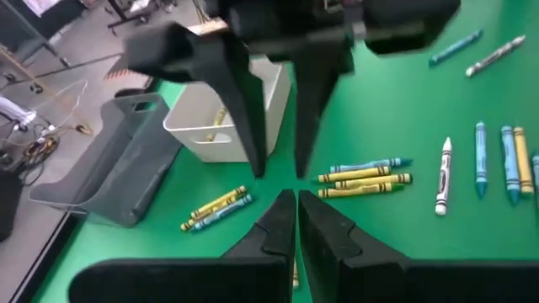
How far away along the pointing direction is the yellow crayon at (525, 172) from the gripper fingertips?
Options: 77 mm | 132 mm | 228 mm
132 mm
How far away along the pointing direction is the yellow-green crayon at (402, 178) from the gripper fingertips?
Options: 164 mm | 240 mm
164 mm
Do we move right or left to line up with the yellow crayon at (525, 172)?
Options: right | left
right
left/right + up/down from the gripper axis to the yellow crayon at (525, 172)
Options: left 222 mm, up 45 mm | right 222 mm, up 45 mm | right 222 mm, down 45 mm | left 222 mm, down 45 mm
right 222 mm, down 45 mm
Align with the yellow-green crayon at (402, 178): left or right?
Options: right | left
right
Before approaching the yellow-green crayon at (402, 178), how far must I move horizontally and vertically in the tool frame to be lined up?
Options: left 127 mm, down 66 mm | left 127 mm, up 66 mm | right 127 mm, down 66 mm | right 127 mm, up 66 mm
right 127 mm, down 66 mm
